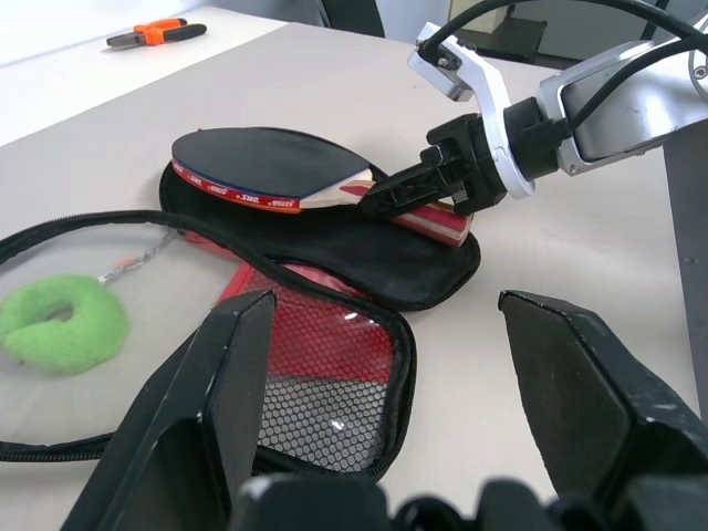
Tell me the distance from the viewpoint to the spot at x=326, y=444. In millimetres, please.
214 millimetres
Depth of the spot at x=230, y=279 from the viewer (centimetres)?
30 centimetres
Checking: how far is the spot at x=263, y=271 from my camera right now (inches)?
11 inches
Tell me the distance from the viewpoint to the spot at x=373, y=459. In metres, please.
0.21 metres
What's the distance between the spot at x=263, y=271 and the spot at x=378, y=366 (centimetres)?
10 centimetres
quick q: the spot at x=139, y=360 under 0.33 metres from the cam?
Yes
